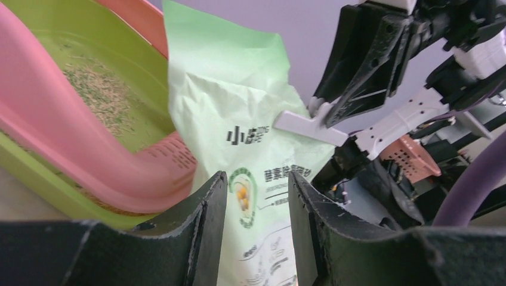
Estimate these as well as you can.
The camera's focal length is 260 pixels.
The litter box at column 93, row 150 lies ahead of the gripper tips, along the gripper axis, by 55mm.
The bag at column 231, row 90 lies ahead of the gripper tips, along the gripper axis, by 58mm.
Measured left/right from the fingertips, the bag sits 18mm left.
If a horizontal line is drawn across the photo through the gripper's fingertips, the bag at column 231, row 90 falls above it.
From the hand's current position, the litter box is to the left.
